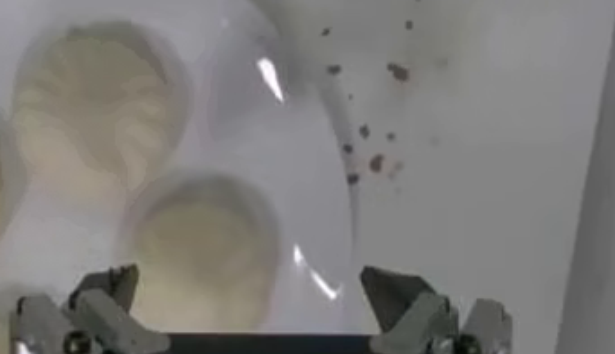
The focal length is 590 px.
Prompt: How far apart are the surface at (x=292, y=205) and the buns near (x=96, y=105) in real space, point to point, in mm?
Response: Approximately 121 mm

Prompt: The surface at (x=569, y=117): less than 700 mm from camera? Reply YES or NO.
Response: YES

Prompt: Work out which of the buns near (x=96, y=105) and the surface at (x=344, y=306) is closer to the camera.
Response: The buns near (x=96, y=105)

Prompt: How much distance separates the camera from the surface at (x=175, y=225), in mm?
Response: Approximately 313 mm

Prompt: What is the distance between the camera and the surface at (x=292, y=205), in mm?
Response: Approximately 334 mm

